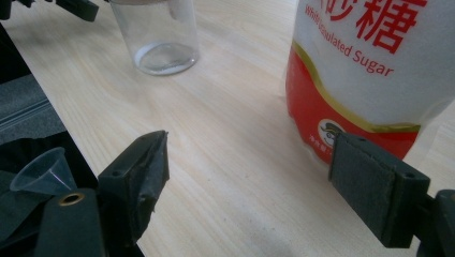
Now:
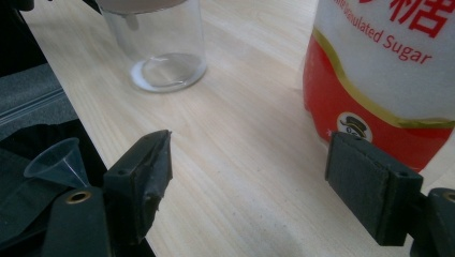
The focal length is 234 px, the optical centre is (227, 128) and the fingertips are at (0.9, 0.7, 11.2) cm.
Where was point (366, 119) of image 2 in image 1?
[343, 125]
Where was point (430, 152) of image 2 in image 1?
[401, 154]
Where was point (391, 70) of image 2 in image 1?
[361, 81]
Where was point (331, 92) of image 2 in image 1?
[311, 100]
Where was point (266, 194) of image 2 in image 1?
[255, 199]
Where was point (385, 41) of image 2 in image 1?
[354, 55]
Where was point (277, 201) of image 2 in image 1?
[265, 206]
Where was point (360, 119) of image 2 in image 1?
[337, 125]
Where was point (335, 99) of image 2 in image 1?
[315, 106]
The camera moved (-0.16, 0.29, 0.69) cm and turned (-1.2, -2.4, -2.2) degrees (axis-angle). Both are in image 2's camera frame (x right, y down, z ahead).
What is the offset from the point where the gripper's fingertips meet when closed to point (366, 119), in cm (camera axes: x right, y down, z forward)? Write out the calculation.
Match in image 1: (343, 125)
Lens distortion: small
Without the rotation = (343, 125) rotated by (1.2, 2.4, 2.2) degrees = (356, 125)
Shift in x = 356 − 366 = -10 px
Pixels from centre = 356 − 227 = 129 px
Depth = (focal length × move right − pixels from centre × move ahead) / shift = (234 × (-0.16) − 129 × 0.69) / (-10) = (-37.44 − 89.01) / (-10) = -126.45 / (-10) = 12.6 cm
Right of the camera = (x − centre x) × depth / focal length = (366 − 227) × 12.6 / 234 = 7.5 cm
Down from the camera = (y − centre y) × depth / focal length = (119 − 128) × 12.6 / 234 = -0.5 cm
From the fingertips = (right, down, depth) − fingertips = (7.5, -0.5, 12.6) − (0.9, 0.7, 11.2) = (6.6, -1.2, 1.4) cm
Between the fingers? no
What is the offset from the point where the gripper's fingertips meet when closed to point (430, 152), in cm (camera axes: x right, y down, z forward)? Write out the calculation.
Match in image 1: (401, 154)
Lens distortion: small
Without the rotation = (401, 154) rotated by (1.2, 2.4, 2.2) degrees = (415, 157)
Shift in x = 415 − 430 = -15 px
Pixels from centre = 415 − 227 = 188 px
Depth = (focal length × move right − pixels from centre × move ahead) / shift = (234 × (-0.16) − 188 × 0.69) / (-15) = (-37.44 − 129.72) / (-15) = -167.16 / (-15) = 11.1 cm
Right of the camera ≈ 9.8 cm
Down from the camera ≈ 1.2 cm
From the fingertips = (right, down, depth) − fingertips = (9.8, 1.2, 11.1) − (0.9, 0.7, 11.2) = (8.9, 0.5, -0.1) cm
Between the fingers? no
